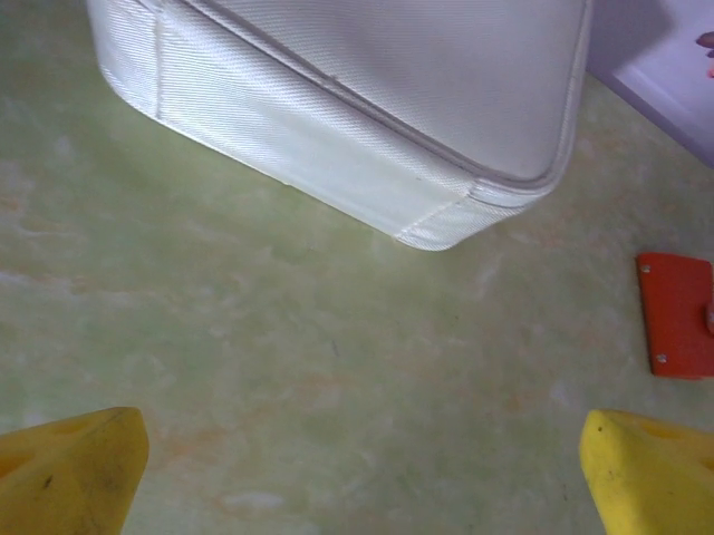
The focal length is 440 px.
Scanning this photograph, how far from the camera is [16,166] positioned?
8.46 inches

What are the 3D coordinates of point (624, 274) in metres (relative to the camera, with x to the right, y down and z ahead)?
(0.228, 0.006, 0.371)

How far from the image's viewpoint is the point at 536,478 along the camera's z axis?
290 millimetres

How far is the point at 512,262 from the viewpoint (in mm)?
325

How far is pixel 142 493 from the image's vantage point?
0.669 ft

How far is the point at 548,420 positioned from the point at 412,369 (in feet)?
0.371

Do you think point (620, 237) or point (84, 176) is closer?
point (84, 176)

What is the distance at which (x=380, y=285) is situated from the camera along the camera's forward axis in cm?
27.8

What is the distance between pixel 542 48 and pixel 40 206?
28.0 centimetres

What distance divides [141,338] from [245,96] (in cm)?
12.9

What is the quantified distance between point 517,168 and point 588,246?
0.182 meters

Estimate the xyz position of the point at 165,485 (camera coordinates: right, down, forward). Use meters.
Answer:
(-0.092, 0.105, 0.208)

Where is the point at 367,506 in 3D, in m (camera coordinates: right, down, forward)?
(0.006, 0.134, 0.243)

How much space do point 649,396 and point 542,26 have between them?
29.2 cm

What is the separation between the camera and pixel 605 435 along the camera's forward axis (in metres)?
0.084

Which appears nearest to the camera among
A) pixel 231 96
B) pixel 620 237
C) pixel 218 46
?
pixel 218 46

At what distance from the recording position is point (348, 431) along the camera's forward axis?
0.815ft

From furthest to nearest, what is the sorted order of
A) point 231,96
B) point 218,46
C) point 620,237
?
point 620,237, point 231,96, point 218,46

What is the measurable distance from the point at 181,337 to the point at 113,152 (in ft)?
0.349

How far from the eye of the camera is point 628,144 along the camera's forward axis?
0.417 m

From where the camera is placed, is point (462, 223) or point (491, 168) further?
point (462, 223)

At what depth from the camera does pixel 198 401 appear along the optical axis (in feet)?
0.728

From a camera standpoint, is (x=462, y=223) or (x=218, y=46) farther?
(x=462, y=223)
